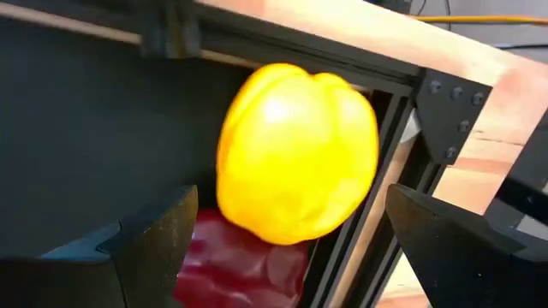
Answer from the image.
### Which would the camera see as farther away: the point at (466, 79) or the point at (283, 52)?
the point at (466, 79)

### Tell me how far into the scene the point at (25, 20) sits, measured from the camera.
13.4 centimetres

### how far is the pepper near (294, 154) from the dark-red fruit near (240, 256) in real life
7.0 centimetres

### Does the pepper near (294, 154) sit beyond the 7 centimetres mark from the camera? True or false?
true

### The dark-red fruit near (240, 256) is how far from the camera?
16.3 centimetres

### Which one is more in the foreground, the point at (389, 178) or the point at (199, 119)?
the point at (199, 119)

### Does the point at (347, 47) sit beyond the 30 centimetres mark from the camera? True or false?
false

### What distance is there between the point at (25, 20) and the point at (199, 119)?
9.5 centimetres

